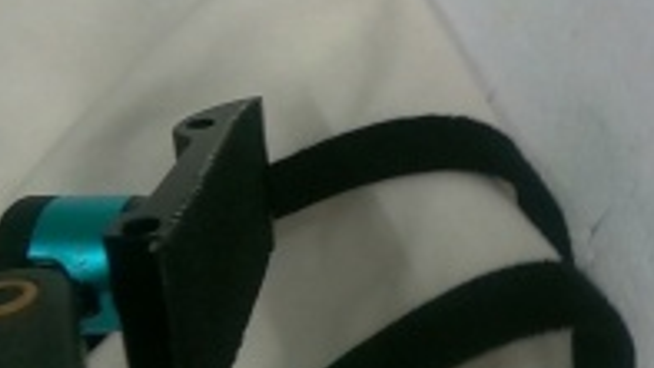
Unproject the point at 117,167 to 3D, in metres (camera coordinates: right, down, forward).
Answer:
(-0.035, -0.003, 0.128)

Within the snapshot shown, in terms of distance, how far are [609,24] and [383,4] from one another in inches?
1.59

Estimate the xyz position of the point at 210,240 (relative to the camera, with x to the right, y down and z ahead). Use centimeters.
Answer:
(-1.2, 0.6, 8.0)

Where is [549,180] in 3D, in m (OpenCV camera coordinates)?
(0.038, -0.001, 0.121)

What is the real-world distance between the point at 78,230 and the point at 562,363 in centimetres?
7.7

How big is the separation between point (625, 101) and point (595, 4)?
18 millimetres

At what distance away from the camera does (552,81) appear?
0.123 metres

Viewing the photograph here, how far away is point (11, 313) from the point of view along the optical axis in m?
0.068

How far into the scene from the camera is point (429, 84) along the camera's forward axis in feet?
0.405

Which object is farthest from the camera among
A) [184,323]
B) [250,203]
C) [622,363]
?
[622,363]

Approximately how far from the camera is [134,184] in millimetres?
123

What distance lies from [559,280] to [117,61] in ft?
0.279

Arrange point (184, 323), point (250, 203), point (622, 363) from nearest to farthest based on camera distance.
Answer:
point (184, 323)
point (250, 203)
point (622, 363)

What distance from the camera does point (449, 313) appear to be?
4.55 inches

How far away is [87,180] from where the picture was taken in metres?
0.129

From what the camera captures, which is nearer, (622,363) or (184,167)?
(184,167)

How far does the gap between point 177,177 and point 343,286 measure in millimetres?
35

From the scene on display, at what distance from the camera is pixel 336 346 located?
12.2cm

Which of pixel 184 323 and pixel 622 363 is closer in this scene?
pixel 184 323

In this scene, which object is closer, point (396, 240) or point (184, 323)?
point (184, 323)

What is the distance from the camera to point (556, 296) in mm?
115

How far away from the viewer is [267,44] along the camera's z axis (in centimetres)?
12.8
